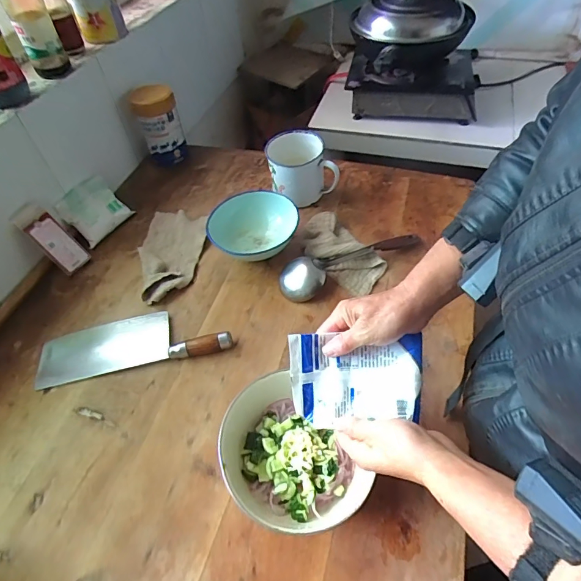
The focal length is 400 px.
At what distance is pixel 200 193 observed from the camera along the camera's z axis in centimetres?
99.5

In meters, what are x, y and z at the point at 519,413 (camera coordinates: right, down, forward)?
(0.228, 0.122, 0.396)

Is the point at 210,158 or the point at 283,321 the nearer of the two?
the point at 283,321

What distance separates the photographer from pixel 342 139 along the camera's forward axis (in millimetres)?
1280

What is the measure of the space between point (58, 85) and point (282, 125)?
3.340 feet

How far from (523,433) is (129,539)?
502 mm

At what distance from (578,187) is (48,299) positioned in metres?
0.891

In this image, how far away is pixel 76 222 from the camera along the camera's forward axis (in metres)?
0.904

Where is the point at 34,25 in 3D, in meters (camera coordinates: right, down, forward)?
(-0.533, -0.551, 0.828)

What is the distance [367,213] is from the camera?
90.0cm

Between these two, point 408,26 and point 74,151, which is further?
point 408,26

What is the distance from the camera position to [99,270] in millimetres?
854

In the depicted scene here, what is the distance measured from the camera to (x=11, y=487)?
22.80 inches

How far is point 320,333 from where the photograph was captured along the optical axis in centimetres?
48.3

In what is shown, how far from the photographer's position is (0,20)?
0.764 meters

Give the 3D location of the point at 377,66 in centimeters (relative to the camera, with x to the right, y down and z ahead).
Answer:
(20.3, -52.6, 93.2)

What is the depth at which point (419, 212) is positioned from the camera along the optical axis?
0.894 metres

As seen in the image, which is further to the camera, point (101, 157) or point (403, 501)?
point (101, 157)

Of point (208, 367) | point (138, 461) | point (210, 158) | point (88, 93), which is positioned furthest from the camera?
point (210, 158)

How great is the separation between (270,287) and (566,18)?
1.483 meters

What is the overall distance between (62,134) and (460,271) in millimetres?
912

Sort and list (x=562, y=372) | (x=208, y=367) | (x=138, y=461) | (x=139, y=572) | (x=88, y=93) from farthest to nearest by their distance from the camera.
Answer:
(x=88, y=93) → (x=208, y=367) → (x=138, y=461) → (x=139, y=572) → (x=562, y=372)

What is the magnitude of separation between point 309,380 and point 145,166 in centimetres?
81.5
